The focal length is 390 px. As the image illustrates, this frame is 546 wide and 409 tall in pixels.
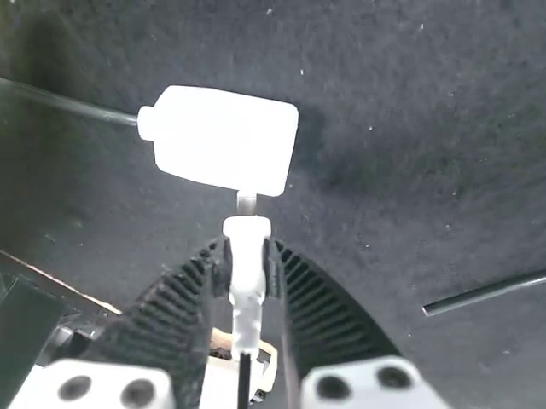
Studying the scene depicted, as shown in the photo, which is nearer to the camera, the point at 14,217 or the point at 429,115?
the point at 429,115

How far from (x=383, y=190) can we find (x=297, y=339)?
87 mm

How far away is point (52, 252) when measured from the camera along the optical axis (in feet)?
0.693

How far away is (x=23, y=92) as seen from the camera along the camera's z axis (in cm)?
14.7

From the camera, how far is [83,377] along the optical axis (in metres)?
0.076

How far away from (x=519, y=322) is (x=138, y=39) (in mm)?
224

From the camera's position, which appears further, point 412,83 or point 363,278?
point 363,278

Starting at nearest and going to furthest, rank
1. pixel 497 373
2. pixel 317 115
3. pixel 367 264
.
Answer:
pixel 317 115 < pixel 367 264 < pixel 497 373

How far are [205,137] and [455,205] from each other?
4.12 inches

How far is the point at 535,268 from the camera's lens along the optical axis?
17.7cm

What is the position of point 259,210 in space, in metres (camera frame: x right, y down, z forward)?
(-0.004, 0.005, 0.174)

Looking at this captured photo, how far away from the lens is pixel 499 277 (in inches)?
7.22

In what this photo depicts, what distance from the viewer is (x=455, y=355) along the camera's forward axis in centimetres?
23.2

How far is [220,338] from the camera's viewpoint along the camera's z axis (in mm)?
249

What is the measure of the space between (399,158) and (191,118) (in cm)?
7.8

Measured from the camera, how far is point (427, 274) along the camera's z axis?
18.7 cm

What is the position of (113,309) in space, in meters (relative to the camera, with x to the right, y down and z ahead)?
(-0.097, 0.070, 0.243)

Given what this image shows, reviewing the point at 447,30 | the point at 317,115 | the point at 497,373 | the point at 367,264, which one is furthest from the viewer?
the point at 497,373

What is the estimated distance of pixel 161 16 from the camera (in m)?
0.123

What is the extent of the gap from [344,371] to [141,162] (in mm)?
120

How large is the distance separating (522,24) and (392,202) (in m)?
0.075

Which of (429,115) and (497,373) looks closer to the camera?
(429,115)

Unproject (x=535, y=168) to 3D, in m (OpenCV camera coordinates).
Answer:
(0.099, -0.011, 0.143)
